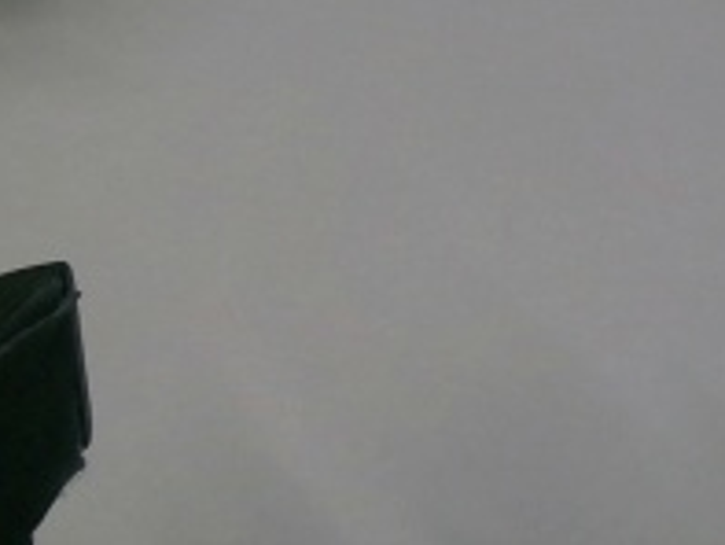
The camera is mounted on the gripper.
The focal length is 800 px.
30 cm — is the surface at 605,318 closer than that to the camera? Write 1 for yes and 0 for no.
1
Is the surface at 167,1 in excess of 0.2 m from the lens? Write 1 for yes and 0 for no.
1
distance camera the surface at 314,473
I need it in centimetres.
About 15.1 cm
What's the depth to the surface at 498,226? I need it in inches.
About 7.8 in
